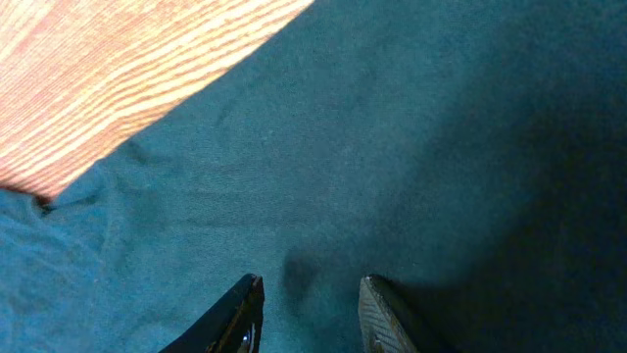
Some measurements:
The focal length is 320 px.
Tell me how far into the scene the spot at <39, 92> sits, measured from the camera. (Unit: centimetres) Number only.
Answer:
19.3
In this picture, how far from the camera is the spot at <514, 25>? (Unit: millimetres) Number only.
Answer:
79
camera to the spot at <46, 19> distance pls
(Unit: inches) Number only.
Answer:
7.4
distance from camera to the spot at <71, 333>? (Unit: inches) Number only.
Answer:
7.2
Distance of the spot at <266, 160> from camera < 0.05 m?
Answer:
no
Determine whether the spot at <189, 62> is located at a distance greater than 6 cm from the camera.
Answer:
yes
